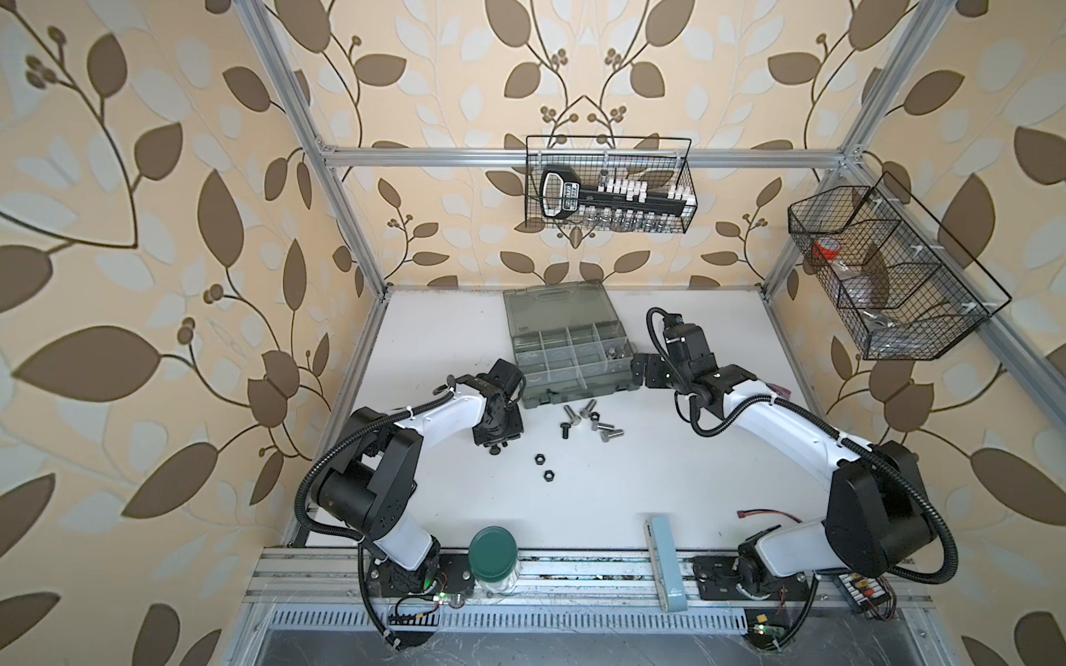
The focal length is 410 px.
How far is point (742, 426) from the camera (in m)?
0.584
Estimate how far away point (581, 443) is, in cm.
93.4
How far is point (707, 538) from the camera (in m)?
0.801
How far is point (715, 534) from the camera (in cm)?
80.4
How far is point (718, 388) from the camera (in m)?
0.608
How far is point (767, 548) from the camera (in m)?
0.631
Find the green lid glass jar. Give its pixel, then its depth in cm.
(492, 544), 69.7 cm
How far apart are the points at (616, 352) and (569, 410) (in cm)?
20.7
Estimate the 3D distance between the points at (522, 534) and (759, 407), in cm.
53.1
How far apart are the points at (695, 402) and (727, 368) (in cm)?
7.7
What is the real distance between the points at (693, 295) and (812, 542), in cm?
79.1
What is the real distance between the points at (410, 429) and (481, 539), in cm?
31.8
